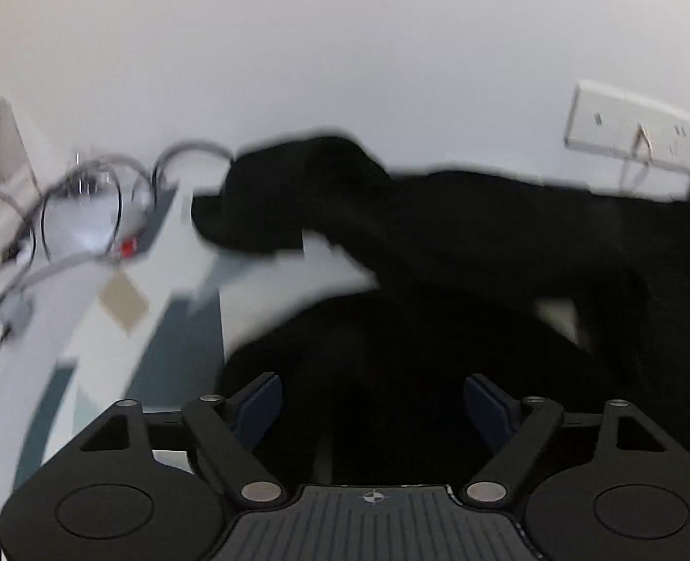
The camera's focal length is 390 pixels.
Query: Looking at this photo, what's the depth of the surface at (82, 192)?
A. 22.9 cm B. 49.9 cm
Result: B
Query: Has the surface at (340, 17) got more than 20 cm of space between it and the camera?
A. Yes B. No
Result: A
Query: Is the surface at (539, 76) nearer the camera than the surface at (193, 173), or is it the reverse?
A. the surface at (539, 76) B. the surface at (193, 173)
Result: A
Query: How much distance lies between the surface at (340, 17) and the surface at (82, 192), point to point?
A. 109.9 cm B. 169.6 cm C. 71.3 cm D. 46.2 cm
Result: D
Query: In this picture, how far from the camera is the surface at (250, 63)?
A. 21.2 cm B. 41.0 cm C. 5.6 cm D. 10.9 cm
Result: B
Query: Between the surface at (193, 173) and the surface at (175, 282), what's the distance?
A. 10.6 cm B. 20.6 cm C. 2.8 cm D. 5.4 cm
Result: B
Query: Guess how far the surface at (288, 254) is from the lens.
A. 40.2 cm B. 57.3 cm C. 28.2 cm D. 19.8 cm
Result: A
Query: What's the z-distance of the surface at (175, 282) from the camera?
A. 8.2 cm B. 13.6 cm C. 37.8 cm D. 22.7 cm
Result: C
